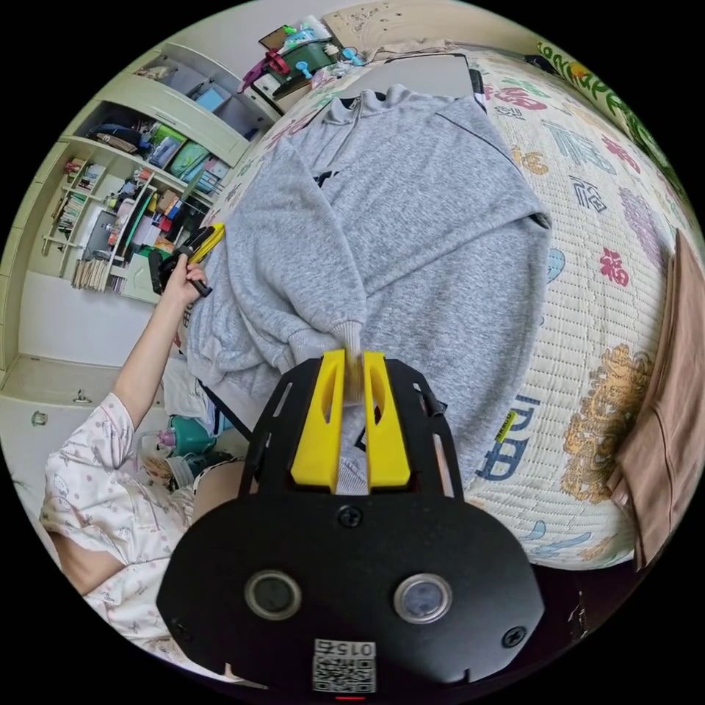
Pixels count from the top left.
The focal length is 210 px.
<question>Which is farther away in this picture, the point at (386,209) or the point at (454,367)?</question>
<answer>The point at (386,209)</answer>
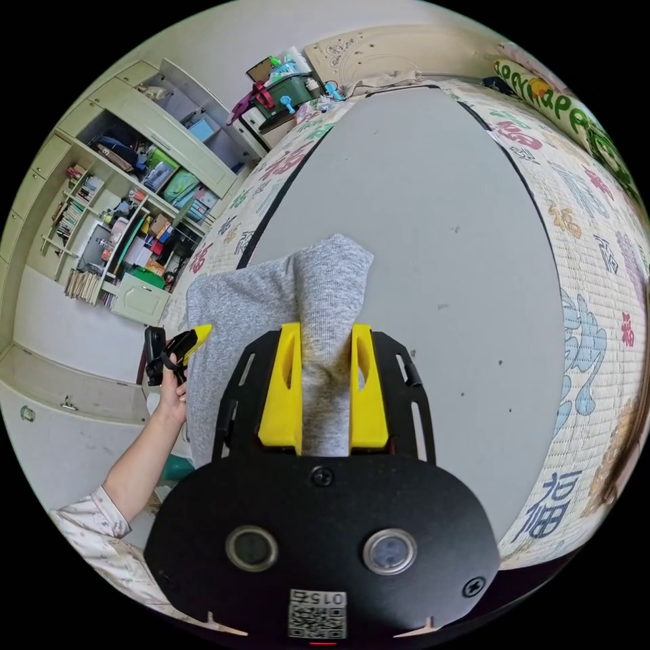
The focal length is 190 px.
<question>Which is farther away in this picture, the point at (458,456) or the point at (264,193)?</question>
<answer>The point at (264,193)</answer>
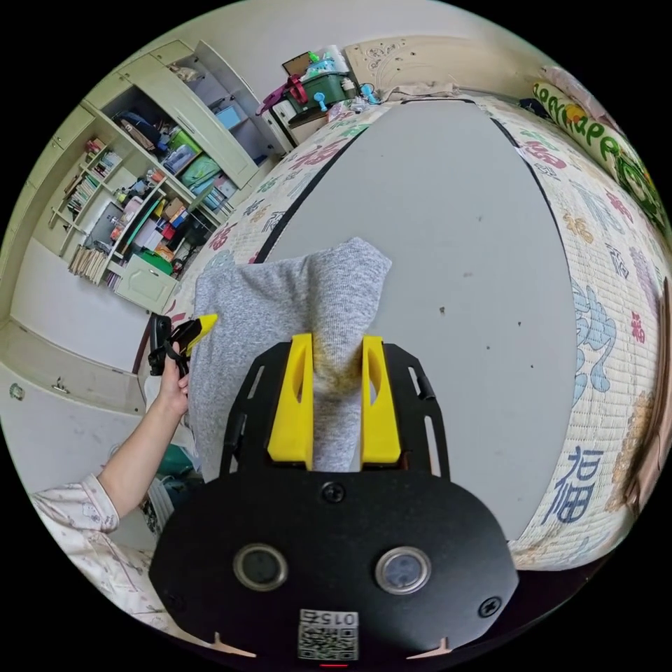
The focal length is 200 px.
<question>Which is farther away in this picture, the point at (402,305) or the point at (278,171)?</question>
<answer>The point at (278,171)</answer>
